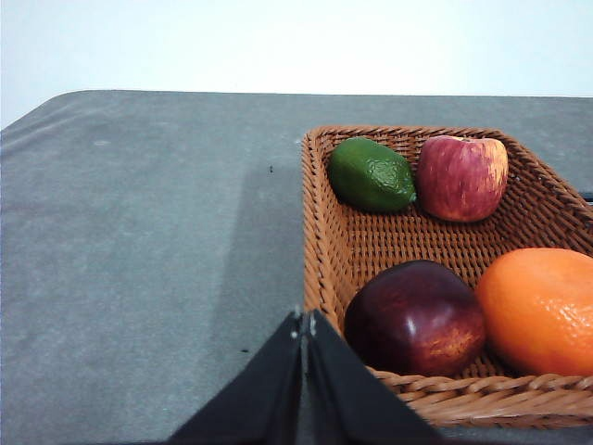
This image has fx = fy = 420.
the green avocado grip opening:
5.6 centimetres
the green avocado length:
8.0 centimetres
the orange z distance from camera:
20.6 centimetres
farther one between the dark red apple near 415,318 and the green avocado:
the green avocado
